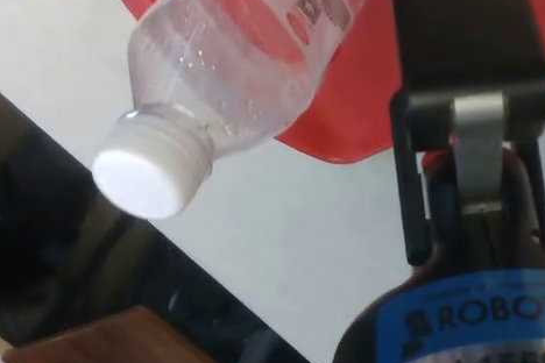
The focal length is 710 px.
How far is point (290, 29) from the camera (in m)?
0.258
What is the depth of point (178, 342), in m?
0.864
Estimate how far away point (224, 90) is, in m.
0.237
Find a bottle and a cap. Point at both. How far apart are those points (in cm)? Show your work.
Bottle: pixel (229, 52), depth ≈ 23.9 cm
Cap: pixel (151, 165), depth ≈ 21.3 cm
Offset across the image ≈ 4.3 cm
Depth offset = 23.9 - 21.3 = 2.6 cm
Distance = √(offset across the image² + depth offset²) = √(4.3² + 2.6²) = 5.0 cm
